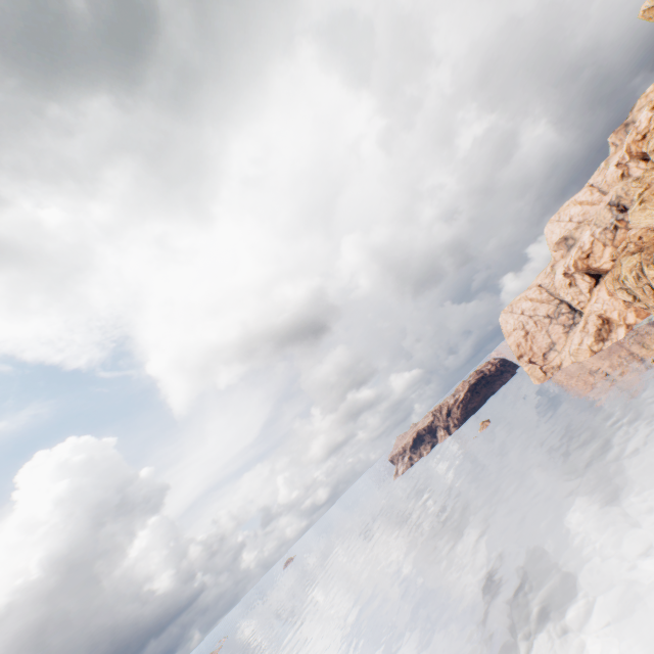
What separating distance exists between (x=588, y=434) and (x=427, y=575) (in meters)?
44.5

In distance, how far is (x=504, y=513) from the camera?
2603 inches

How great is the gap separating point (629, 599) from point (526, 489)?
35557 millimetres

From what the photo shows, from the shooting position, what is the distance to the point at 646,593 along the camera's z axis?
32125mm

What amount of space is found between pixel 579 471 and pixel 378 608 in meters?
55.1

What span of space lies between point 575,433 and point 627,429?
14.3 meters

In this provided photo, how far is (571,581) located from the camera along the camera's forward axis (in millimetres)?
40062

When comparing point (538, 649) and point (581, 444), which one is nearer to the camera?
point (538, 649)

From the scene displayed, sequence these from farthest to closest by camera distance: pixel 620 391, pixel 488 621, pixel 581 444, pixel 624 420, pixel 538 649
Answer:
pixel 620 391 > pixel 581 444 > pixel 624 420 > pixel 488 621 > pixel 538 649

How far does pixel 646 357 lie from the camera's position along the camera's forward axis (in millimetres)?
72125

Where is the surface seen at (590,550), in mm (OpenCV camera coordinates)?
(33596, 28507, 41750)

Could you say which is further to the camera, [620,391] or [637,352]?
[637,352]

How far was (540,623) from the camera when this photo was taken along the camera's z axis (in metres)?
38.8

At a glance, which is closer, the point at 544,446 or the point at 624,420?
the point at 624,420

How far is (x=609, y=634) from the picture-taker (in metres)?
31.8

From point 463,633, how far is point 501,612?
282 inches

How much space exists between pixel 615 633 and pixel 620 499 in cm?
1899

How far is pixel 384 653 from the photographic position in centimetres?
5947

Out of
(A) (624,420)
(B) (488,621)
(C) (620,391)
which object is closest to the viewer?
(B) (488,621)

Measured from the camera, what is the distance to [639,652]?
28656mm

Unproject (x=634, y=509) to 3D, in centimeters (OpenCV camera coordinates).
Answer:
(3894, 2313, 4147)

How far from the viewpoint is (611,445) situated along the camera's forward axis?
5616 centimetres

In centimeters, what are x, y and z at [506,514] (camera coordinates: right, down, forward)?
(3572, 3735, 6512)
